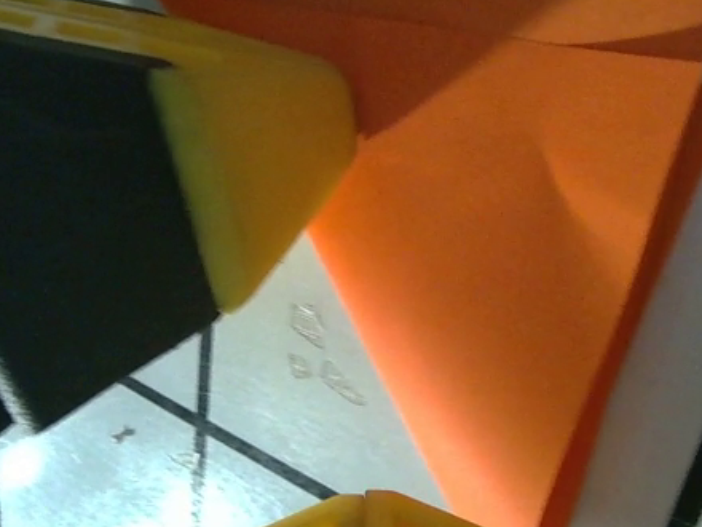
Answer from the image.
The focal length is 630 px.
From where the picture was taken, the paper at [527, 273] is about 9.7 centimetres away.
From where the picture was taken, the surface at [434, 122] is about 10.2 centimetres away.
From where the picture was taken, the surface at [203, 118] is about 7.7 centimetres away.
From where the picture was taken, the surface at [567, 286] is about 9.4 centimetres away.
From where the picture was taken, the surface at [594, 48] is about 8.7 centimetres away.
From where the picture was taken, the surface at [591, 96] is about 8.8 centimetres away.
